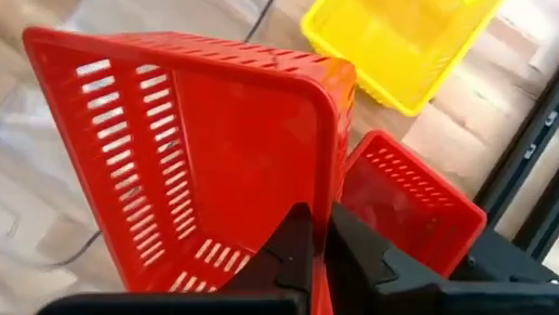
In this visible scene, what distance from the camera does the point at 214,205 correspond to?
0.606 feet

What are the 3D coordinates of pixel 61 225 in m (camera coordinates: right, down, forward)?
(-0.195, 0.061, 0.313)

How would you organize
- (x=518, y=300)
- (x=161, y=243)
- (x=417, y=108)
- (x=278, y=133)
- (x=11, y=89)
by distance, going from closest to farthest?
(x=518, y=300) < (x=278, y=133) < (x=161, y=243) < (x=417, y=108) < (x=11, y=89)

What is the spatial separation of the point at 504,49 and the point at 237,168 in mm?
313

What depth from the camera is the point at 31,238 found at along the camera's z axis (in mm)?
311

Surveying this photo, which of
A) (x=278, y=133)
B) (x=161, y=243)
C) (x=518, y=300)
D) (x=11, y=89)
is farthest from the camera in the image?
(x=11, y=89)

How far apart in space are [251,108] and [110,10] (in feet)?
0.803

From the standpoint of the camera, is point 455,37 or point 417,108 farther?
point 455,37

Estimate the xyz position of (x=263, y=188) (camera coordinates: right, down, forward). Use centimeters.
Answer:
(-0.8, 1.5, 16.8)

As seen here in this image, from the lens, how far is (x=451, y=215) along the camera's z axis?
292 mm

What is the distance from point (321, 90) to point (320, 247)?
40 mm

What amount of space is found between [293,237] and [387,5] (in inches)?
12.42

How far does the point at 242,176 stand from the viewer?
0.170 m

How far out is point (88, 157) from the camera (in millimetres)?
133

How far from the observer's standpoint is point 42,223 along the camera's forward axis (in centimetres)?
31.2

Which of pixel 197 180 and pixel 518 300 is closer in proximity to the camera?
pixel 518 300

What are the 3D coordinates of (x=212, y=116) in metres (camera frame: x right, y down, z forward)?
(-0.030, -0.019, 0.159)

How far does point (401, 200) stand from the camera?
0.311 metres

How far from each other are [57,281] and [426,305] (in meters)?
0.358

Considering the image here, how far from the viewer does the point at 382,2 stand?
0.330 meters

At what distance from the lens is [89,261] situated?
0.314m

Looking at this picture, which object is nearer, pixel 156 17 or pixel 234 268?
pixel 234 268

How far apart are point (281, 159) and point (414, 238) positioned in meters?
0.209
